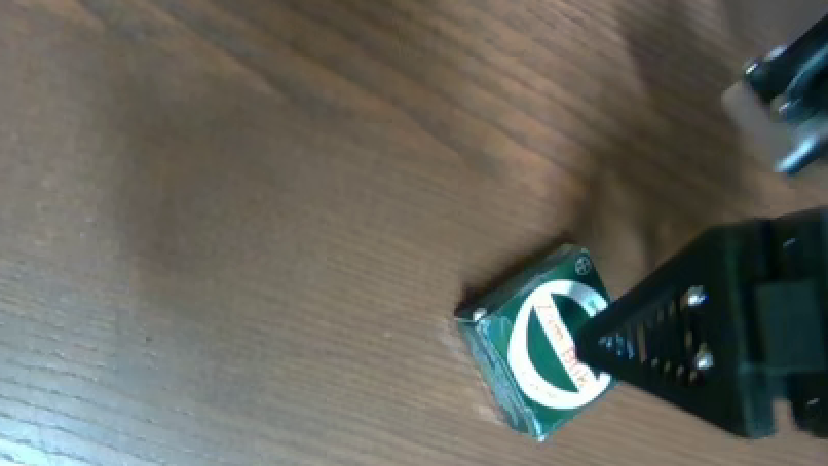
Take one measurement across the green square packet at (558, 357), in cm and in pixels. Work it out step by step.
Real span ≈ 6.4 cm
Opposite edges: (514, 276), (585, 406)
Span in pixels = √((585 - 514)² + (406 - 276)²) = 148 px
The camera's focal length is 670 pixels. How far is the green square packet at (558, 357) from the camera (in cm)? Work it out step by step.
Depth = focal length × real span / span in pixels = 670 × 6.4 / 148 = 29.0 cm
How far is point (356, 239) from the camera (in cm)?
28.7
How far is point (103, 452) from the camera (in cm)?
25.7
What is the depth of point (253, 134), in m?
0.274
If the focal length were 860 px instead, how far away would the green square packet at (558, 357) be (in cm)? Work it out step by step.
Depth = focal length × real span / span in pixels = 860 × 6.4 / 148 = 37.2 cm
